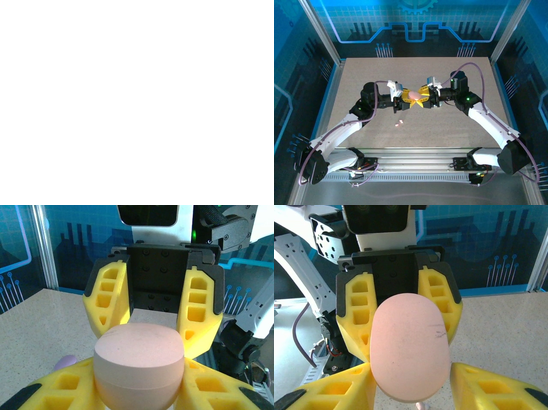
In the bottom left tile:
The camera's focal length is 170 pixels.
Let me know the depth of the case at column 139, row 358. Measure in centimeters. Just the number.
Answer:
6.3
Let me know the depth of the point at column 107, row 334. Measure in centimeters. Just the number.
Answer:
8.2
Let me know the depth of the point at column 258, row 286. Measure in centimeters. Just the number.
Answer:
64.2
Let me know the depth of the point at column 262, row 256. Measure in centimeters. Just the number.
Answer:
59.0
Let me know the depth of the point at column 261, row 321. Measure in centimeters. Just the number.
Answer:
35.4
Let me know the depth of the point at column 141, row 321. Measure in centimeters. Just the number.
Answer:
64.0
